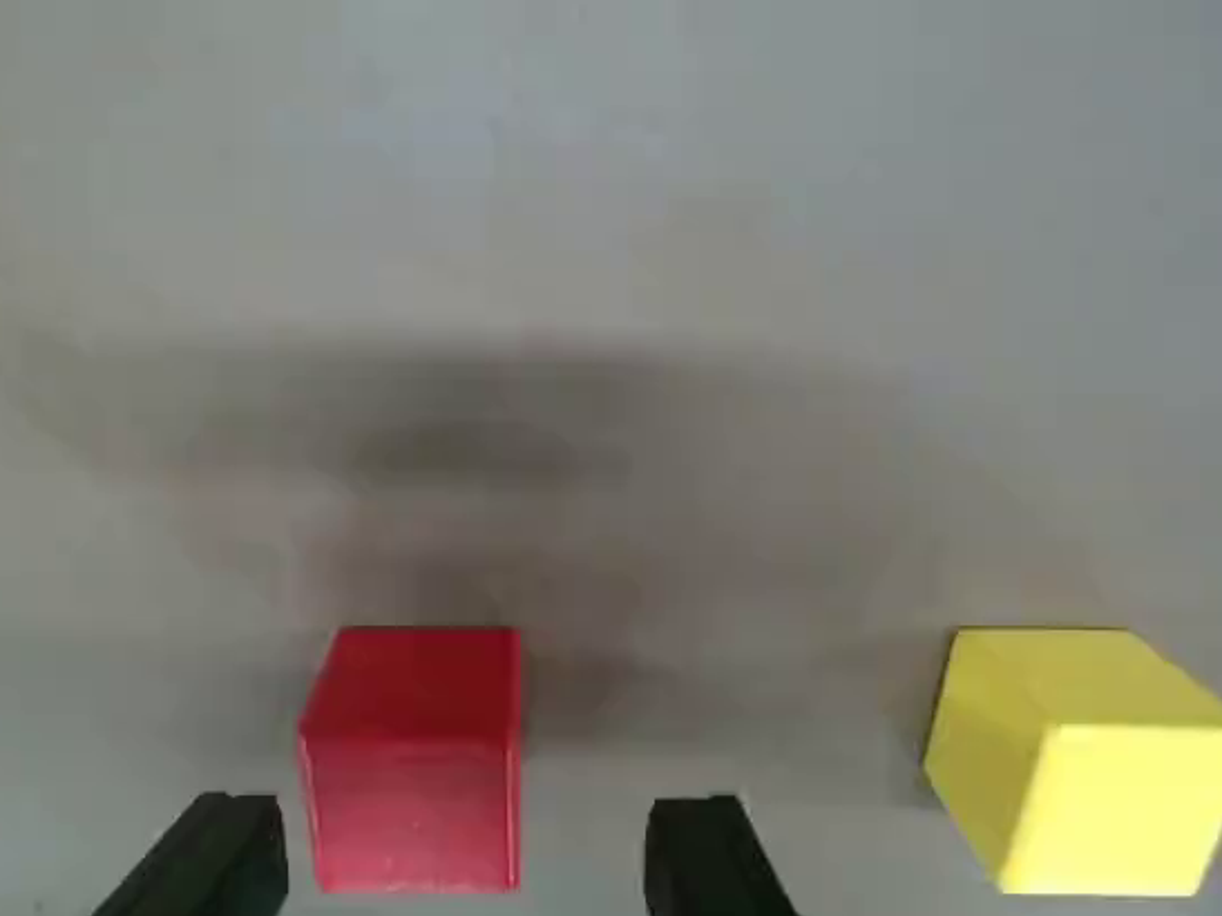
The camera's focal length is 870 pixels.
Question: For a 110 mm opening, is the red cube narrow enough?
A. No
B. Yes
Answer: B. Yes

